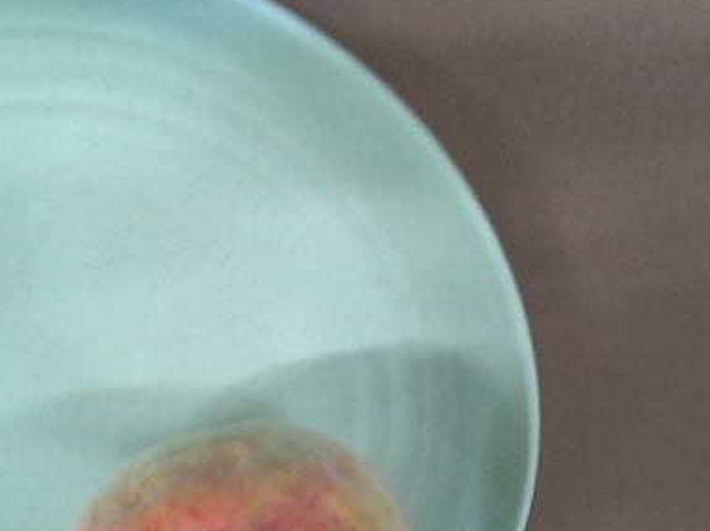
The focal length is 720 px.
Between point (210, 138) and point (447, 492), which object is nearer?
point (210, 138)

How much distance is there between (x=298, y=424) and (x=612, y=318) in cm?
8.5

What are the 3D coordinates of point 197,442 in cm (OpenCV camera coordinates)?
(-2.9, 3.3, 12.9)

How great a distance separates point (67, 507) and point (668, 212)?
171 mm

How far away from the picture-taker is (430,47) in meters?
0.167

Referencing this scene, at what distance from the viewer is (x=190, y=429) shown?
7.12 inches

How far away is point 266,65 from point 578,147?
0.248ft

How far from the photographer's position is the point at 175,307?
173 millimetres

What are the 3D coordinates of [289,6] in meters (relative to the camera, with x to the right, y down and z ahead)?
(-0.015, -0.057, 0.163)

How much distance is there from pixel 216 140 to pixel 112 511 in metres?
0.084

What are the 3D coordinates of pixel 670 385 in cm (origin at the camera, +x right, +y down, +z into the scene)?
(8.3, 3.2, 19.3)

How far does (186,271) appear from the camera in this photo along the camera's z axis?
171 mm

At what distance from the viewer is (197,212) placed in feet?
0.550

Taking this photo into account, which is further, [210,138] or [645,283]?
[645,283]

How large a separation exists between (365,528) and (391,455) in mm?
70

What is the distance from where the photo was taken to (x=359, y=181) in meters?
0.164

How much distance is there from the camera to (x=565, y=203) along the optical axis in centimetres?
17.8

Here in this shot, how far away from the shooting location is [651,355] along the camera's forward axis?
0.190 metres

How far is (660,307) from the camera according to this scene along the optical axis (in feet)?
0.613

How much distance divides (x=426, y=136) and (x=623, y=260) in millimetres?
64
